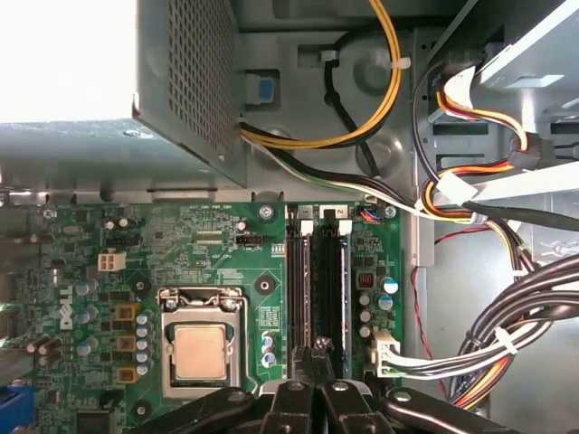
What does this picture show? It shows the inside of an open computer case with a green Dell motherboard, a metal power supply box and bundles of coloured cables, with a black gripper at the bottom edge.
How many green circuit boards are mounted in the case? There is one green circuit board.
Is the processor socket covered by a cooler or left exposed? Exposed, with no cooler on it
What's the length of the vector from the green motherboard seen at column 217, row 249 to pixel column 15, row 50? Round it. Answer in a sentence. Taking depth into account, the green motherboard seen at column 217, row 249 and pixel column 15, row 50 are 15 centimeters apart.
